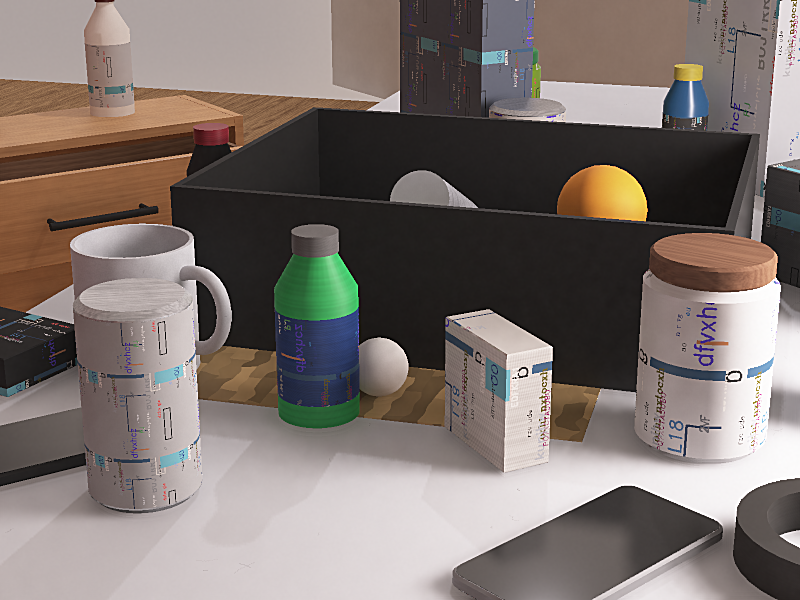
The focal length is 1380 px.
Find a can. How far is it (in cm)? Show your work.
Pixel: (138, 393)
Opposite edges: (131, 278), (145, 512)
Apparent size = √((145 - 131)² + (512 - 278)²) = 234 px
Physical size ≈ 13.4 cm
Distance = focal length × physical size / apparent size = 1380 × 13.4 / 234 = 79.0 cm
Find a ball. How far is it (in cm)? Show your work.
Pixel: (381, 367)
Opposite edges: (383, 338), (383, 395)
Apparent size = 395 - 338 = 57 px
Physical size ≈ 3.8 cm
Distance = focal length × physical size / apparent size = 1380 × 3.8 / 57 = 92.0 cm
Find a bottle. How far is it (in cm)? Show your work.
Pixel: (317, 333)
Opposite edges: (314, 224), (320, 427)
Apparent size = √((320 - 314)² + (427 - 224)²) = 203 px
Physical size ≈ 13.1 cm
Distance = focal length × physical size / apparent size = 1380 × 13.1 / 203 = 89.1 cm
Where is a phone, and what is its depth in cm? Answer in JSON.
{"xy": [591, 550], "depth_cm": 72.7}
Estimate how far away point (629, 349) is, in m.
0.936
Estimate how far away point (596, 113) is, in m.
1.835
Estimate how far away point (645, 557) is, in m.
0.720
